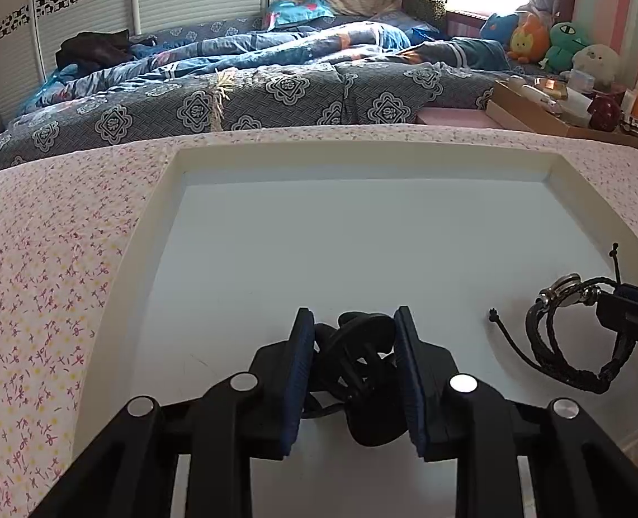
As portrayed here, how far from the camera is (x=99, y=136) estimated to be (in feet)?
1.760

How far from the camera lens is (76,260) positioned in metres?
0.201

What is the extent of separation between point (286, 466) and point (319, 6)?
232.9cm

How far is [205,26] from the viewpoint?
1.857m

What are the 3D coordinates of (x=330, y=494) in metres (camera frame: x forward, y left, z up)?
(0.112, -0.002, -0.093)

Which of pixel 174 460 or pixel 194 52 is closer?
pixel 174 460

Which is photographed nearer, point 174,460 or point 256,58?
point 174,460

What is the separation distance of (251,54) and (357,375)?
125.7cm

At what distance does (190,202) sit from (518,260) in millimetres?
235

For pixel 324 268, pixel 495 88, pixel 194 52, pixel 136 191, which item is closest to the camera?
pixel 324 268

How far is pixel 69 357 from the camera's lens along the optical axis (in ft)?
0.489

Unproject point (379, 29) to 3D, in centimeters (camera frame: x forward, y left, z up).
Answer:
(113.5, -22.5, 90.5)

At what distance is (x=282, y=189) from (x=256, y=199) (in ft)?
0.071

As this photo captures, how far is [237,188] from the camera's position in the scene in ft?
0.828

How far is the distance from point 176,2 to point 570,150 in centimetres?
258.2

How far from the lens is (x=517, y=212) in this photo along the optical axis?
23.8cm

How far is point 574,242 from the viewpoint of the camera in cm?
21.4

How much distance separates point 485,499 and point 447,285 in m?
0.157

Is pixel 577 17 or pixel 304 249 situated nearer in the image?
pixel 304 249

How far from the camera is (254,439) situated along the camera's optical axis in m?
0.066

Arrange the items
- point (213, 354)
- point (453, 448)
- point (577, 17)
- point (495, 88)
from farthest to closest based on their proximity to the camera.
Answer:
point (577, 17), point (495, 88), point (213, 354), point (453, 448)

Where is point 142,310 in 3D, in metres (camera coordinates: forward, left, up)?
(0.173, 0.098, -0.030)

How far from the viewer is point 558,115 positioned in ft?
1.483
